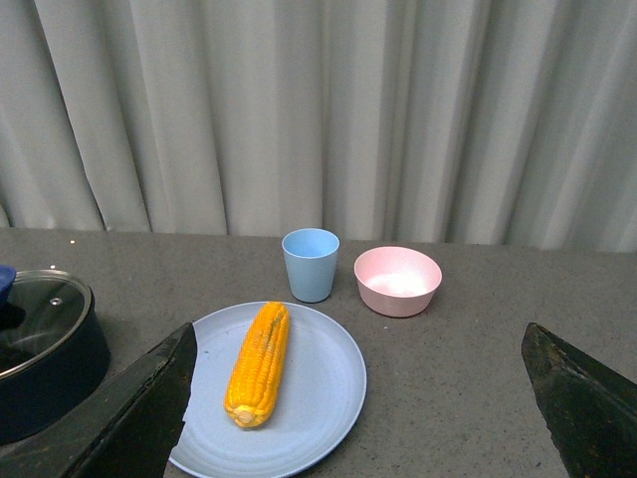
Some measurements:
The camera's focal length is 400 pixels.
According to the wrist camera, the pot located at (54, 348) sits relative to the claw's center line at 197 mm down.
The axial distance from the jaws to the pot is 190 mm.
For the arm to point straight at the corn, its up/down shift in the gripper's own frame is 231 mm down.
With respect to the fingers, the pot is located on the left.
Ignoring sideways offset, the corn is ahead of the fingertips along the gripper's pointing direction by 186 mm.
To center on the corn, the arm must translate left.
